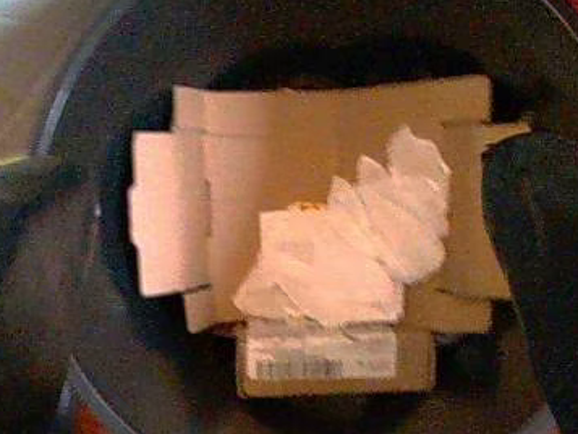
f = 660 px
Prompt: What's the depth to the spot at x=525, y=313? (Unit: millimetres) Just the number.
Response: 88

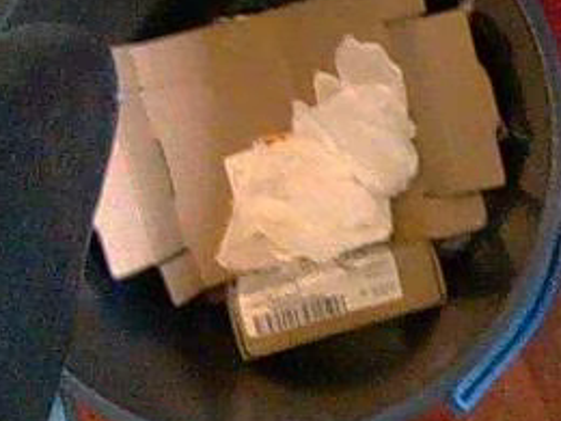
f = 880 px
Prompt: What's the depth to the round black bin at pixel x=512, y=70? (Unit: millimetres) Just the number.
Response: 420

